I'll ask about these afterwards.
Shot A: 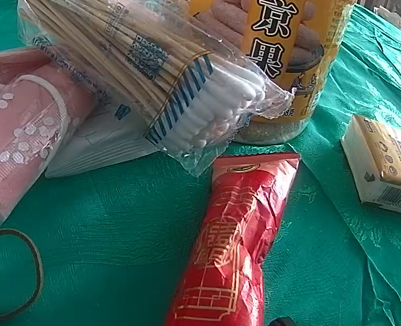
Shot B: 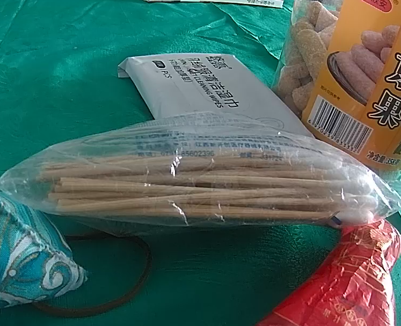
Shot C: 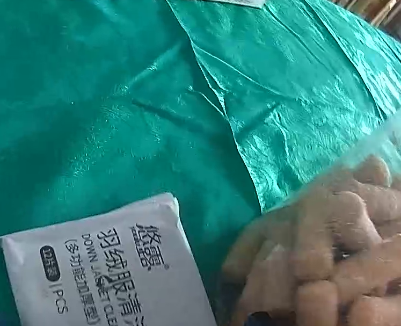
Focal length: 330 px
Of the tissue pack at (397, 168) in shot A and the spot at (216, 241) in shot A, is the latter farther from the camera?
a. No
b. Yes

a.

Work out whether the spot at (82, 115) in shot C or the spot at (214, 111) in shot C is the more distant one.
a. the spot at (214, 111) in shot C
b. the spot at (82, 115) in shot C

a.

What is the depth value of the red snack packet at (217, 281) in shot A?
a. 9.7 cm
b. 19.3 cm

a.

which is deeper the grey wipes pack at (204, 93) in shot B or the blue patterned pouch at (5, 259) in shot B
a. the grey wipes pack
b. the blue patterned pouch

a.

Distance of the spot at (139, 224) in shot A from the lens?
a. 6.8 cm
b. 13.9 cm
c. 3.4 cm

b.

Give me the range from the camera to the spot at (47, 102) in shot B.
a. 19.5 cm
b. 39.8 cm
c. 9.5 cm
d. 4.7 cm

a.

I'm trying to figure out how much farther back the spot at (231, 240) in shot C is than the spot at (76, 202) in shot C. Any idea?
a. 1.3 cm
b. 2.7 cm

b.

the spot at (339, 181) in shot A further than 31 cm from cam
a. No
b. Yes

a.

